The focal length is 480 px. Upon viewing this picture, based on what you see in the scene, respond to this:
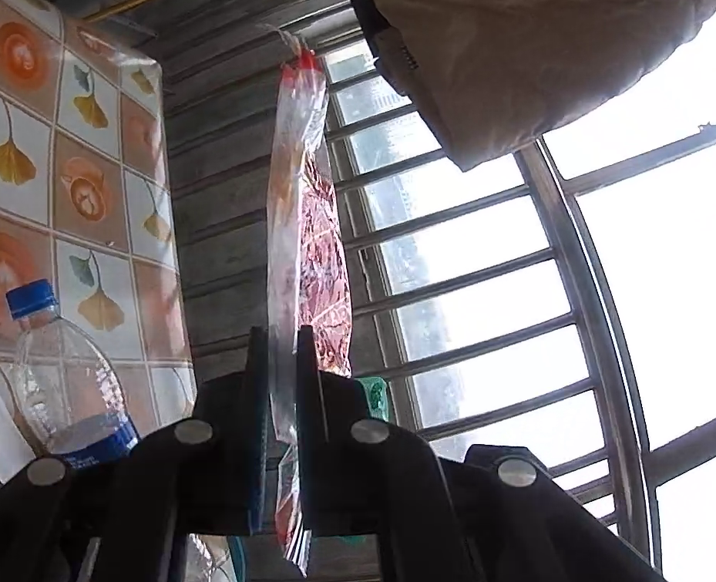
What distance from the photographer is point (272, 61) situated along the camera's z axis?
50.88 inches

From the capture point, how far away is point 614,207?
1164 mm

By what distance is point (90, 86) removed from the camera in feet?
1.239

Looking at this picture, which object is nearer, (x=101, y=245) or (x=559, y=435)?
(x=101, y=245)

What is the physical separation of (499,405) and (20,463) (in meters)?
0.889

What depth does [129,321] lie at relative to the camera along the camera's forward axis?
0.370m

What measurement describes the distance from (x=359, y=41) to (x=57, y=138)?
3.651 ft

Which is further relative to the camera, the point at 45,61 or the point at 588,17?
the point at 588,17

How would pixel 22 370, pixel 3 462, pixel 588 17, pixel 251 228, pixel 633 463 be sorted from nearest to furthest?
pixel 3 462 < pixel 22 370 < pixel 588 17 < pixel 633 463 < pixel 251 228

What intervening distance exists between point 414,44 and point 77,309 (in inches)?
25.39

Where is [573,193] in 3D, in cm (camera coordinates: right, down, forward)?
(59.5, -24.5, 118.4)

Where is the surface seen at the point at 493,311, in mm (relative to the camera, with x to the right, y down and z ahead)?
(290, 47, 986)

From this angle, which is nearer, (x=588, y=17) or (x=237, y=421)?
(x=237, y=421)

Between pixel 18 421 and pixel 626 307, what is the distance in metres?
1.252

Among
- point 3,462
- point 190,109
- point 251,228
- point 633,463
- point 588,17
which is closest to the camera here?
point 3,462

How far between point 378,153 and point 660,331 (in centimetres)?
88.4

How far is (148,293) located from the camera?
407 mm

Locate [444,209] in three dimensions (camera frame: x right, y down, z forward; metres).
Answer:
(0.198, -0.180, 1.055)

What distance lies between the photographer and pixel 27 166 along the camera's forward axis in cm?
28.3

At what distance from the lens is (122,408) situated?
0.844 ft

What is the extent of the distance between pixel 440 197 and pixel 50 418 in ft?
3.144

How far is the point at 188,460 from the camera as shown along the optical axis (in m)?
0.071

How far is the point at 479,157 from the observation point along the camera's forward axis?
2.584 ft
